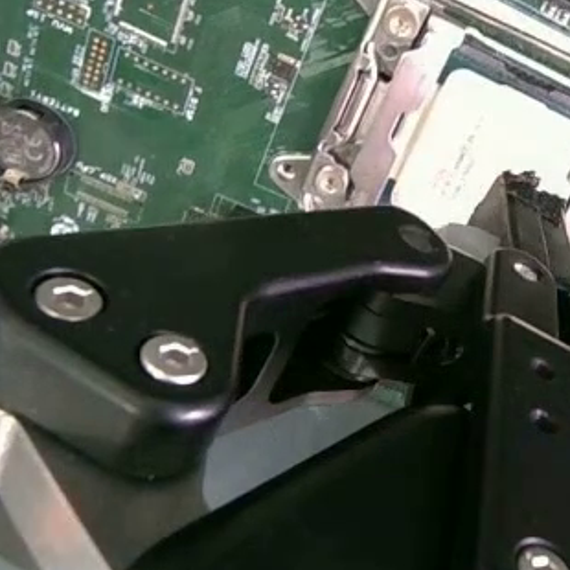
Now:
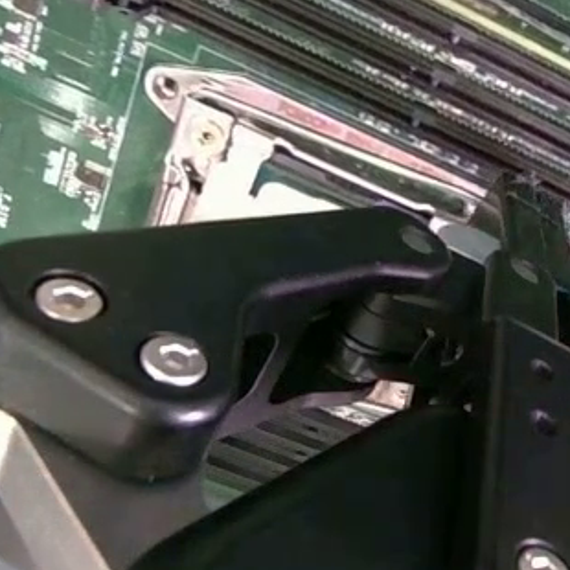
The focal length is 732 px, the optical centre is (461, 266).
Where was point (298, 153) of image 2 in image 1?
[487, 41]
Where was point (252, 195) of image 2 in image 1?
[439, 83]
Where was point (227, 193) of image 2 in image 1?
[415, 81]
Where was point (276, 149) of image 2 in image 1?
[466, 38]
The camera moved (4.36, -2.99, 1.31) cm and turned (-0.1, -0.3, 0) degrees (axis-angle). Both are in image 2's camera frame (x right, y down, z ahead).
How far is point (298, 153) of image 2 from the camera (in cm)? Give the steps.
Match in image 1: (487, 41)
Lens distortion: small
Without the rotation = (487, 41) rotated by (0.1, 0.3, 0) degrees = (491, 40)
Parallax in x = 491 − 298 = 193 px
Pixels from centre = 491 − 461 = 30 px
Depth = (focal length × move right − pixels from centre × move ahead) / parallax = (732 × 4.36 − 30 × 1.31) / 193 = (3191.52 − 39.3) / 193 = 3152.22 / 193 = 16.3 cm
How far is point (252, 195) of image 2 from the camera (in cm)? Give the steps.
Match in image 1: (439, 83)
Lens distortion: small
Without the rotation = (439, 83) rotated by (0.1, 0.3, 0) degrees = (443, 82)
Parallax in x = 443 − 252 = 191 px
Pixels from centre = 443 − 461 = -18 px
Depth = (focal length × move right − pixels from centre × move ahead) / parallax = (732 × 4.36 − (-18) × 1.31) / 191 = (3191.52 − (-23.58)) / 191 = 3215.1 / 191 = 16.8 cm
